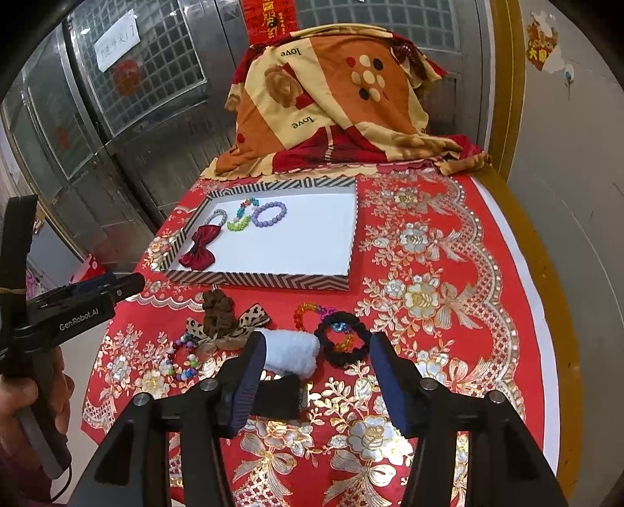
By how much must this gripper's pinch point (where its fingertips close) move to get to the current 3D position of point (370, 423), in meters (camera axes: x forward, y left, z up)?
(0.086, -0.057, -0.118)

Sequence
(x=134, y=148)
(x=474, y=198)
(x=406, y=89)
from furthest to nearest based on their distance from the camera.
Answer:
(x=134, y=148) > (x=406, y=89) > (x=474, y=198)

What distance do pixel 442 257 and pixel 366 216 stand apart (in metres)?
0.152

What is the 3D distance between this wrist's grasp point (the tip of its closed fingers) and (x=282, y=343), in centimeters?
13.5

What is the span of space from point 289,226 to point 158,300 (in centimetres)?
27.9

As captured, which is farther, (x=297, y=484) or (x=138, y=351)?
(x=138, y=351)

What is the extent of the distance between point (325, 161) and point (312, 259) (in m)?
0.300

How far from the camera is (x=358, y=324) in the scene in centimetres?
27.8

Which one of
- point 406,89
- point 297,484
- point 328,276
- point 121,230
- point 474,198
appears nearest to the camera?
point 297,484

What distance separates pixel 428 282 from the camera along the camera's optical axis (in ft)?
0.996

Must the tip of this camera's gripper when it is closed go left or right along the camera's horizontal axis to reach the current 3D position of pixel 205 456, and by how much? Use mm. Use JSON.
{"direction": "left", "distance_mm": 30}

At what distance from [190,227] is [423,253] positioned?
1.434ft

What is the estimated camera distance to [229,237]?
16.93 inches

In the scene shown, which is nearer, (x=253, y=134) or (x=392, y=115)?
(x=392, y=115)

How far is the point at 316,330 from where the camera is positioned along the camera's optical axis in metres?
0.281

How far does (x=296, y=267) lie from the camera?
35.9 cm

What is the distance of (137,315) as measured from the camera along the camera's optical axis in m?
0.363

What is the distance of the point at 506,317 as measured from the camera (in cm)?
24.4

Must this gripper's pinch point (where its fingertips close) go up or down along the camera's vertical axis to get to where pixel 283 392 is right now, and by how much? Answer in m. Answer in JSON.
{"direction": "down", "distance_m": 0.082}

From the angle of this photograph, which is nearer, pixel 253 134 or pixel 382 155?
pixel 382 155

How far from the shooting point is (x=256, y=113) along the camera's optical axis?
21.16 inches

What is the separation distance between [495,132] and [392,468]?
93.5 centimetres

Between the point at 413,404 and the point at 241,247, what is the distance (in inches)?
15.30

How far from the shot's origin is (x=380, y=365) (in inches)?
3.96

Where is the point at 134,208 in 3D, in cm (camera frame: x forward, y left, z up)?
(103.6, 101.8, 39.0)

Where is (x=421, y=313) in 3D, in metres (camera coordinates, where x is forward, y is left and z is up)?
(0.279, -0.133, -0.046)

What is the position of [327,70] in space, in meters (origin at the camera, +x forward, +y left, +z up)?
(0.465, -0.033, 0.550)
